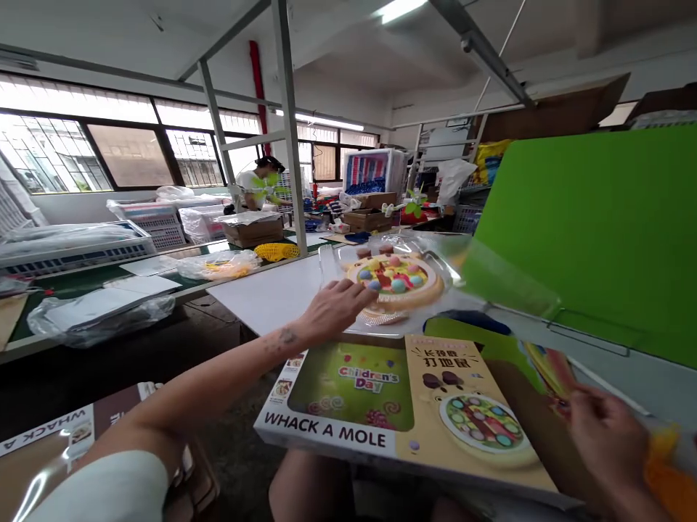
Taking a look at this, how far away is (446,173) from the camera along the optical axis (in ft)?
7.207

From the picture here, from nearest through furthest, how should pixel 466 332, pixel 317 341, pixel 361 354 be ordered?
pixel 317 341 < pixel 361 354 < pixel 466 332

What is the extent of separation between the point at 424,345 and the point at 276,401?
31.8 cm

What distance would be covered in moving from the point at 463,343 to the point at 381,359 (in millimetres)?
184

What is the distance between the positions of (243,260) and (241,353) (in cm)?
78.1

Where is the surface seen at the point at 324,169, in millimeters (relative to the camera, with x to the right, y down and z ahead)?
(-710, -3514, 6453)

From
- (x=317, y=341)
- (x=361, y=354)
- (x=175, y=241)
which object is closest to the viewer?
(x=317, y=341)

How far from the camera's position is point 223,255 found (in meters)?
1.142

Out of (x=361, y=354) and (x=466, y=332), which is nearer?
(x=361, y=354)

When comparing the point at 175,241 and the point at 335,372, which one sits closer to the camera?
the point at 335,372

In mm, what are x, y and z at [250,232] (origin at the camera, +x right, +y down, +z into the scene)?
(-591, -226, 1297)

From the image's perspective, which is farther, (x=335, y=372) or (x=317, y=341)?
(x=335, y=372)

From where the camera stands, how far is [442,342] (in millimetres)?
517

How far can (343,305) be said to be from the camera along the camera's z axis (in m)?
0.308

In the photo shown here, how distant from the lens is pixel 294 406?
0.435m

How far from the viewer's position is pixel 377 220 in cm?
158.3

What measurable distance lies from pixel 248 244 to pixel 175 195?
3.109 m

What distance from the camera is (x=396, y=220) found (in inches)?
72.83

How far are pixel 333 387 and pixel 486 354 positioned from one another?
38.1cm

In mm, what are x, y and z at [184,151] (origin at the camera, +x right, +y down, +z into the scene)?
(-2673, -2388, 3371)

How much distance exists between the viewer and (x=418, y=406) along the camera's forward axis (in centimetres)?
37.5

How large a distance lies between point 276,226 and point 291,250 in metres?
0.397

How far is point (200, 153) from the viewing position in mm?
4000
